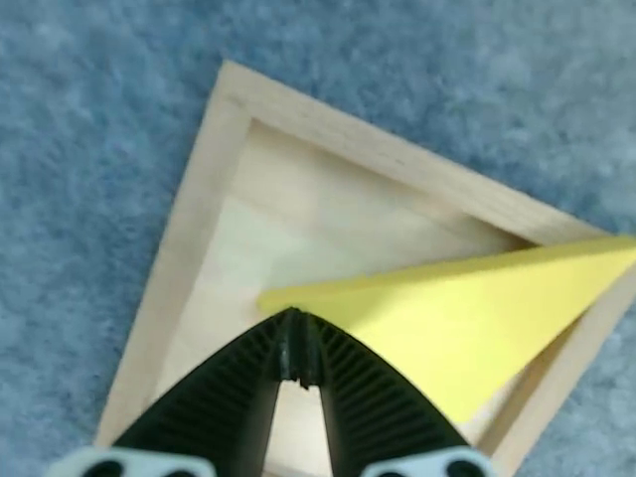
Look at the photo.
Checking: how far is the yellow triangle at (467,317) from my camera right now? 11.9 centimeters
Checking: how far is the square wooden tray at (189,248) from my camera right now? 11.4 centimeters
Checking: how far is the spot at (144,342) from my camera right now? 12.2 centimeters
Checking: how far is the spot at (94,276) from my camera right now? 12.5 centimeters
Checking: how far is the spot at (123,395) from my camera right now? 12.6 centimeters
Checking: how far is the spot at (505,158) from my camera right now? 11.6 centimeters
Let me know the depth of the spot at (23,425). 13.9 centimeters
Where along the depth axis is the spot at (150,219), counting from the camera? 12.0 centimeters
